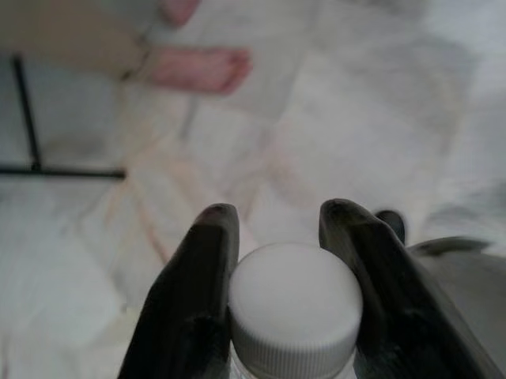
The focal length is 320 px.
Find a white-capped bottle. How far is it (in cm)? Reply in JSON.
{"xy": [294, 309], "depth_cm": 6.2}
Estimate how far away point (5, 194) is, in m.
0.833
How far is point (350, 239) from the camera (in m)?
0.073
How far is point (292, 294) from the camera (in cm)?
6.4
